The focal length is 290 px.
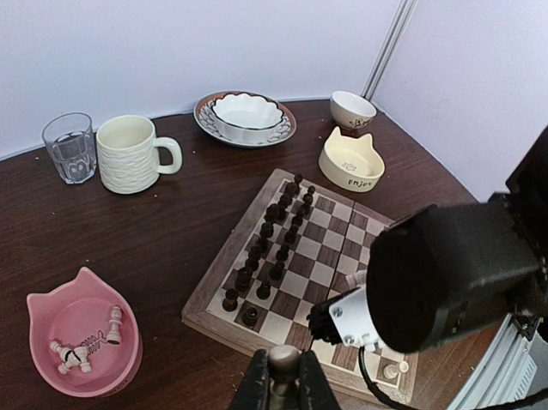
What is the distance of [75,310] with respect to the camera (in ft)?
0.870

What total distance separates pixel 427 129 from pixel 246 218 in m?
0.674

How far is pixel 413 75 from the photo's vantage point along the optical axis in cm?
75.6

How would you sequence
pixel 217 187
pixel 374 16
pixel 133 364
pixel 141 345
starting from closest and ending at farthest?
pixel 133 364, pixel 141 345, pixel 217 187, pixel 374 16

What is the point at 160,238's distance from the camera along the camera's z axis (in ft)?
1.219

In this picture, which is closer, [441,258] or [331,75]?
[441,258]

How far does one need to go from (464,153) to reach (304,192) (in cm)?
55.7

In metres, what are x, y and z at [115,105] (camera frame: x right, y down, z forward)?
(-0.319, -0.202, 0.501)

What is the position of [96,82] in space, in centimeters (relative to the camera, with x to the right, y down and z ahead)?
(-33.5, -23.2, 44.4)

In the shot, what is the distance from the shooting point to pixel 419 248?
0.345 ft

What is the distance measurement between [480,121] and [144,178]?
0.800 m

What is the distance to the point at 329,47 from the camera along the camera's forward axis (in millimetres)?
688

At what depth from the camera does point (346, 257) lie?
0.385m

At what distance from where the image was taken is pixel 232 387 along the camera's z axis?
26.6 cm

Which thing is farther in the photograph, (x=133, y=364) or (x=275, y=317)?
(x=275, y=317)

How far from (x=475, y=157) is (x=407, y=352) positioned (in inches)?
30.30

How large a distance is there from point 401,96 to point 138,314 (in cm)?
90.2

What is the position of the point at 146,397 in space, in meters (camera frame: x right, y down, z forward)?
(-0.135, 0.200, 0.236)

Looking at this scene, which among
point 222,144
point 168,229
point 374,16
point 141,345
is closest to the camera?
point 141,345

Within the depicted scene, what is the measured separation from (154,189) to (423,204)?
0.517 m

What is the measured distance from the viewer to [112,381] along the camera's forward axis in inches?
8.48

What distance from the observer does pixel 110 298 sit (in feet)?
0.906
